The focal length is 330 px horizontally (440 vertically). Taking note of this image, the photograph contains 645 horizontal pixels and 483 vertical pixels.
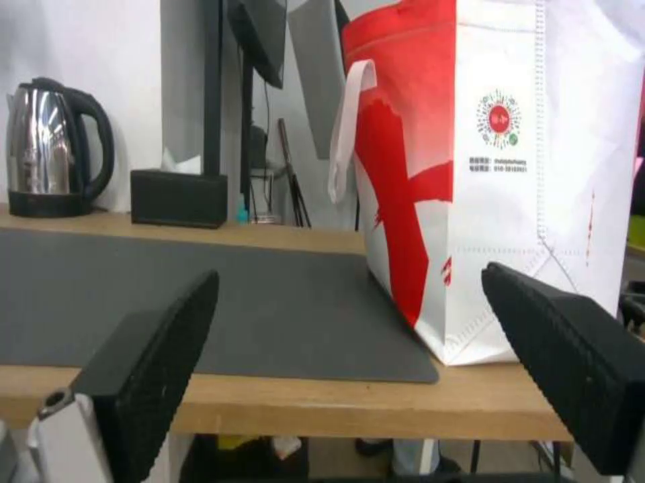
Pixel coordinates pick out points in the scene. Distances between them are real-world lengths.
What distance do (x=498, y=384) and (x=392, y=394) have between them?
0.11m

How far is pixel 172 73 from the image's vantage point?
0.88 metres

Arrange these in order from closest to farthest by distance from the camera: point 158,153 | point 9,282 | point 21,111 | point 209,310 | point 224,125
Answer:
point 209,310
point 9,282
point 21,111
point 158,153
point 224,125

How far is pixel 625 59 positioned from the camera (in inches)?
12.13

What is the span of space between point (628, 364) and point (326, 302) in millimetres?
382

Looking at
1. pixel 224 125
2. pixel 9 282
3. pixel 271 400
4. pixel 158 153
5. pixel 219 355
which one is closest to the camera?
pixel 271 400

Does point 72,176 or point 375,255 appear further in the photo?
point 72,176

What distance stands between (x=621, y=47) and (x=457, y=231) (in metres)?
0.20

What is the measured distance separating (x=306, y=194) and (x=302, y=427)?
290.4 centimetres

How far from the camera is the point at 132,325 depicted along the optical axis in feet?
0.28

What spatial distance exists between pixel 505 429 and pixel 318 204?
2.91 m

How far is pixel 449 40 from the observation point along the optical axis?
1.020ft

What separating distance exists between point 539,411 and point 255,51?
111.7 cm

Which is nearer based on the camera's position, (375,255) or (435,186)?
(435,186)

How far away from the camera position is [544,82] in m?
0.31

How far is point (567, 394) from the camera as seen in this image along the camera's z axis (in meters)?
0.08

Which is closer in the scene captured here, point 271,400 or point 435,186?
point 271,400

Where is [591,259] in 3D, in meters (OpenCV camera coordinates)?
(0.266, 0.011, 0.321)

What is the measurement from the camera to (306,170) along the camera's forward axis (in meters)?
3.07

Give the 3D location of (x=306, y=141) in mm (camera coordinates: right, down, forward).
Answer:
(-181, -718, 3012)

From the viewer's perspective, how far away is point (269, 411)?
9.86 inches

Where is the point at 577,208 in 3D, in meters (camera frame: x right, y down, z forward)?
(0.248, -0.027, 0.316)

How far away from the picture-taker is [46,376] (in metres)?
0.25
